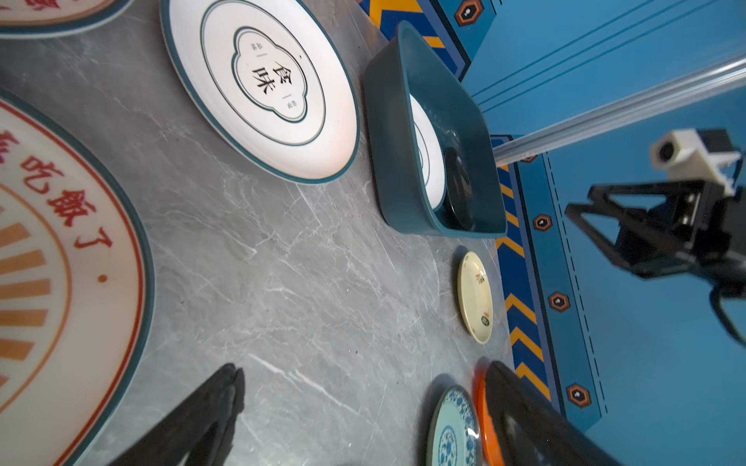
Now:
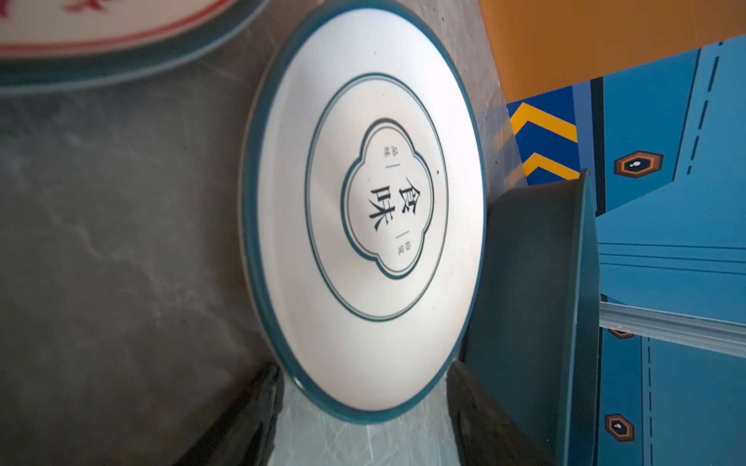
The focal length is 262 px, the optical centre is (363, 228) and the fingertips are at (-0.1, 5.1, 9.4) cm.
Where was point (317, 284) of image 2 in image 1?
[241, 122]
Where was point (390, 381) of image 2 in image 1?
[312, 170]
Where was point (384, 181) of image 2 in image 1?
[259, 64]
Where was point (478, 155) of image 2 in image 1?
[326, 38]
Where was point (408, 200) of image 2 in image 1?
[282, 75]
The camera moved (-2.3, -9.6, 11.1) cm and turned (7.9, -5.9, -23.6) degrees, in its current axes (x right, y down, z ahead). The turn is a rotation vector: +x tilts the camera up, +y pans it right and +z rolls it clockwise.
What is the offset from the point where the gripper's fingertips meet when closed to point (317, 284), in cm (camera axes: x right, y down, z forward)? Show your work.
In image 1: (241, 122)
Lens distortion: small, but non-square pixels can throw off triangulation
Depth ~ 10.5 cm
Right of the camera ~ -1.8 cm
Down from the camera ~ 2.1 cm
From the fingertips = (right, down, depth) - fingertips = (-1.8, 2.1, 10.5) - (-0.1, 5.1, 9.4) = (-1.7, -3.0, 1.1) cm
Would the fingertips close on that exact spot? no
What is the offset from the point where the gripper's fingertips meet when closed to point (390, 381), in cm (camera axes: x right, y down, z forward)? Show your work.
In image 1: (312, 170)
Lens distortion: small, but non-square pixels can throw off triangulation
Depth ~ 13.0 cm
Right of the camera ~ 1.3 cm
Down from the camera ~ 7.1 cm
From the fingertips = (right, down, depth) - fingertips = (1.3, 7.1, 13.0) - (-0.1, 5.1, 9.4) = (1.4, 2.0, 3.6) cm
Would the fingertips close on that exact spot? no
